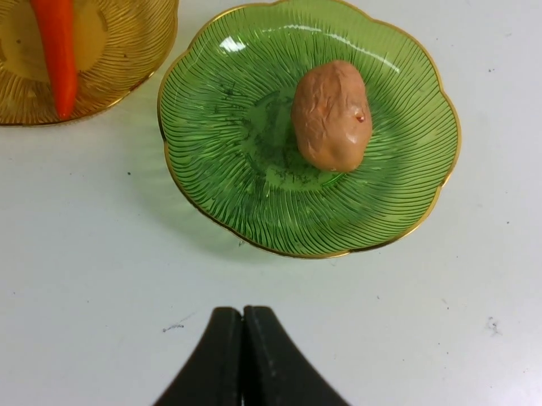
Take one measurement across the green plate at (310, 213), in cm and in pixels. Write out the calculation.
Physical size: about 24.6 cm
Edges: (177, 59), (437, 195)
Apparent size = sqrt((437 - 177)^2 + (195 - 59)^2) = 293 px
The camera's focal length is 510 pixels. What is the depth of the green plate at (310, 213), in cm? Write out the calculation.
Distance from the camera = focal length * physical size / apparent size = 510 * 24.6 / 293 = 42.8 cm
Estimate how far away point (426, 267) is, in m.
0.434
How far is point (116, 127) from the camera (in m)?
0.474
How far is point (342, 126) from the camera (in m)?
0.412
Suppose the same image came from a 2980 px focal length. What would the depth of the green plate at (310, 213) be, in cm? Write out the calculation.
Distance from the camera = focal length * physical size / apparent size = 2980 * 24.6 / 293 = 250.2 cm
